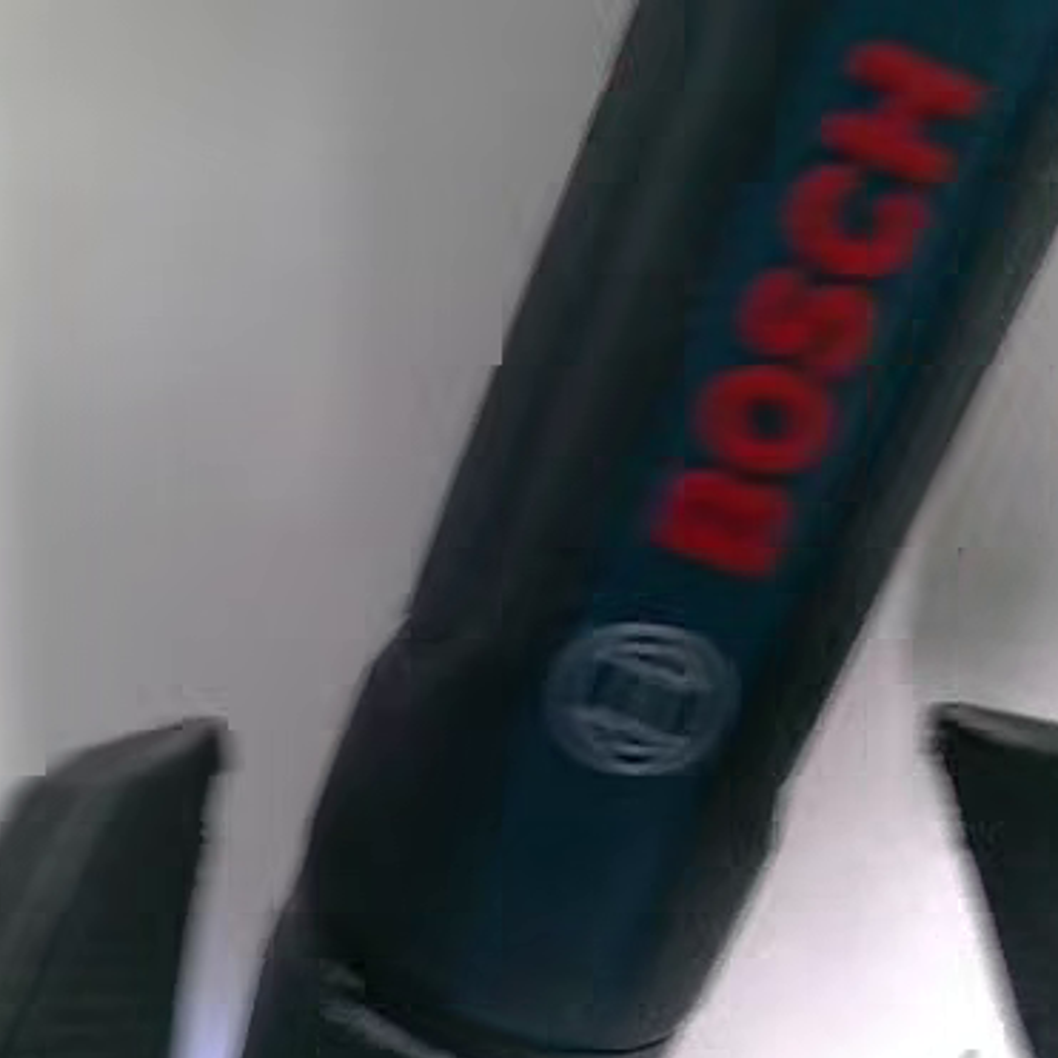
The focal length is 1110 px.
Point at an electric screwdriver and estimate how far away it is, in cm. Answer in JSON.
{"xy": [822, 186], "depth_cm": 7.6}
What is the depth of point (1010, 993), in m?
0.092
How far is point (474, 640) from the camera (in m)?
0.081
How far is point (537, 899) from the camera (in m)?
0.082
